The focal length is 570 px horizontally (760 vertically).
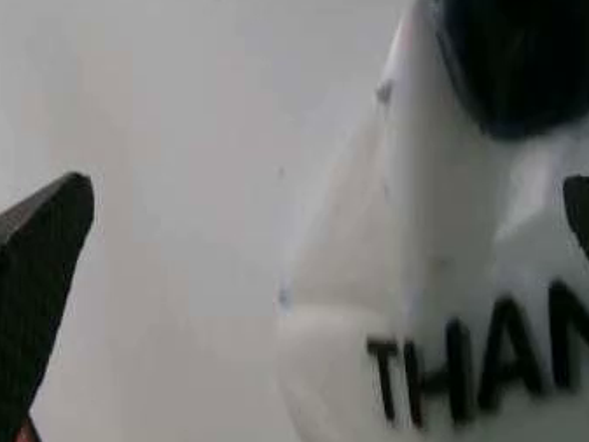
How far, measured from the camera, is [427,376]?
0.616 ft

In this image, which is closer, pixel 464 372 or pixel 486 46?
pixel 486 46

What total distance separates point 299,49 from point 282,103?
2.2cm

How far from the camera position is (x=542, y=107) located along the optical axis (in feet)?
0.494

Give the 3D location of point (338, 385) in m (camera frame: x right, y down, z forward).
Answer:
(0.016, 0.047, 0.222)

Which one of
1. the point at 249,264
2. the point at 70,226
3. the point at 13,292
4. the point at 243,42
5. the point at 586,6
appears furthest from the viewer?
the point at 249,264

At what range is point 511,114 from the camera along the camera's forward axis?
0.156m

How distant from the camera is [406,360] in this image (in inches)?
7.49

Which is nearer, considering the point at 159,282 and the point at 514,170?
the point at 514,170

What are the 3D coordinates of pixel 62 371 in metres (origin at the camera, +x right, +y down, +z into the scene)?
(-0.238, 0.115, 0.571)

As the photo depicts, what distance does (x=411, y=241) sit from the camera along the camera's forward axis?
18.2 cm

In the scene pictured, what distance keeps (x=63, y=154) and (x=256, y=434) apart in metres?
0.199

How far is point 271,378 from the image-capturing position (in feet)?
0.997

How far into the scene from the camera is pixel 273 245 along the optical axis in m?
0.265

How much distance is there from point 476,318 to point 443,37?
0.217 feet

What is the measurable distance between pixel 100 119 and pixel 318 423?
0.196 m

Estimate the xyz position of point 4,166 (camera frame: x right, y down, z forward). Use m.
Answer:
(-0.259, -0.036, 0.489)

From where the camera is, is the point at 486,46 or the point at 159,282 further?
the point at 159,282

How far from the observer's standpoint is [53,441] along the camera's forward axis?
0.703 meters

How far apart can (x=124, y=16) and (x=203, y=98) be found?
6.1cm

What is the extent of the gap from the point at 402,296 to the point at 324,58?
0.071 metres

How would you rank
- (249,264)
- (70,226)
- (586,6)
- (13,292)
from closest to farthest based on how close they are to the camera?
(13,292) → (70,226) → (586,6) → (249,264)

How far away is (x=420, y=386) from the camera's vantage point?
19.0 cm
